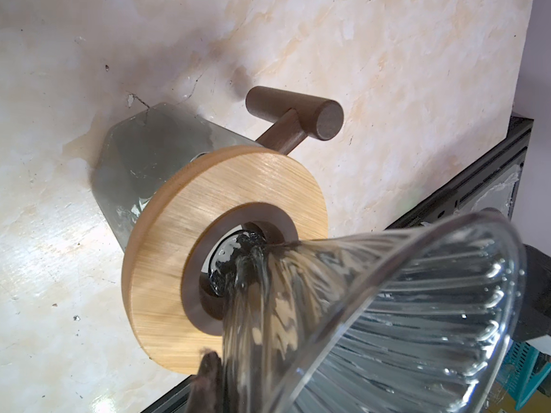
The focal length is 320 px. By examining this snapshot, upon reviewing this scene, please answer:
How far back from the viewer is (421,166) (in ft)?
1.39

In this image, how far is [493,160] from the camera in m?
0.54

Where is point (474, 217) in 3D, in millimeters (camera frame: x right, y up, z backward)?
(51, -2, -92)

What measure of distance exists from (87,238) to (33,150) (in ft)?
0.20

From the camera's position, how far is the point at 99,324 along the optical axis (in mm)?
221

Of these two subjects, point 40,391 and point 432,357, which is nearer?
point 432,357

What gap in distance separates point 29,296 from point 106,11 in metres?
0.17

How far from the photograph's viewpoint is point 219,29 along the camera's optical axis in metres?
0.20

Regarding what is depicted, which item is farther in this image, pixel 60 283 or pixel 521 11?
pixel 521 11

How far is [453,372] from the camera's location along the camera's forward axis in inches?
5.00

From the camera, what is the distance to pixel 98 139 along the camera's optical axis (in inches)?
7.04

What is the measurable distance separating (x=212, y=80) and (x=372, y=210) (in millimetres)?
248

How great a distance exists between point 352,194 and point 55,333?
0.29 metres

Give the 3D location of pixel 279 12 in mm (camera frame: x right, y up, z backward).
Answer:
(2, 131, -227)

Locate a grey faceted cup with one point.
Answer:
[148, 155]

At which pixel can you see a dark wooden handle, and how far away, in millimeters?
(297, 116), 167 millimeters

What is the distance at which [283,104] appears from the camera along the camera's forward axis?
0.595 feet

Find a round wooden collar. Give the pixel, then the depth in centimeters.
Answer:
[178,240], 11.5 centimeters

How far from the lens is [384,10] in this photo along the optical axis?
292 mm
